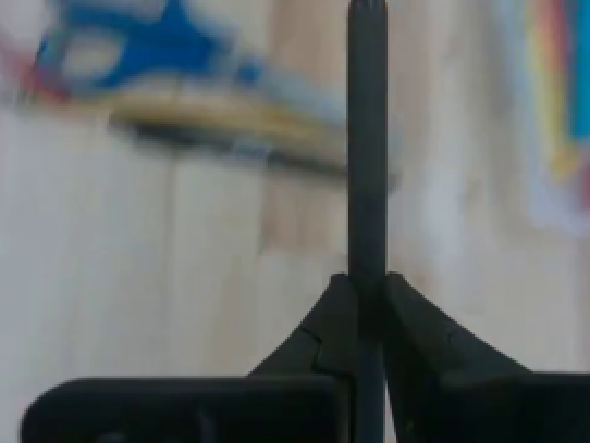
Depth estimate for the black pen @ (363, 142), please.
0.094 m
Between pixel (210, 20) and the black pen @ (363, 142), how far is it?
0.160 m
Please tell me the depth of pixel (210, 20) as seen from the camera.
0.216 m
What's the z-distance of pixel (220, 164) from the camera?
0.207 m
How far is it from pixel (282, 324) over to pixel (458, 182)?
0.109 m
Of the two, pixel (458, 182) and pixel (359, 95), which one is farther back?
Pixel (458, 182)
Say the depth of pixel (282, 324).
0.197 m
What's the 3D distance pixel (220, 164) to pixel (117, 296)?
0.081 m
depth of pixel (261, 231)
0.202 m
